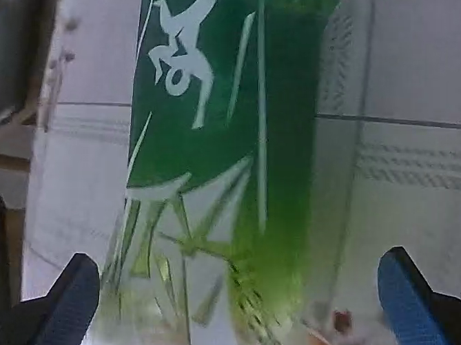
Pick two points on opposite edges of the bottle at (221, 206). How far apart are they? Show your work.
Actual span ~ 5.0 cm
Edges: (125, 197), (308, 215)
Span in pixels = sqrt((308 - 125)**2 + (215 - 197)**2) = 184 px
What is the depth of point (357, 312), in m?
0.134
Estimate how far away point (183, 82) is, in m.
0.109
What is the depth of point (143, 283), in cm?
10.6
